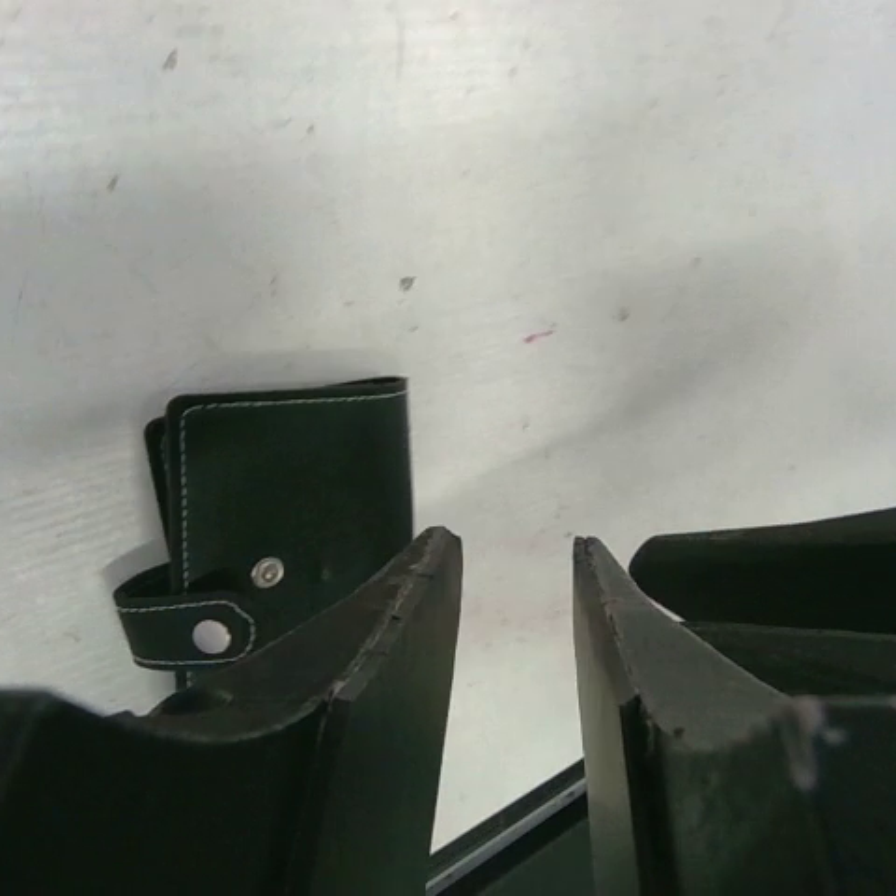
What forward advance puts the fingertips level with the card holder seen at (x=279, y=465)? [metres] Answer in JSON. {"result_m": 0.057}
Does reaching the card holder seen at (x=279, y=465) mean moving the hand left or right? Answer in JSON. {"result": "left"}
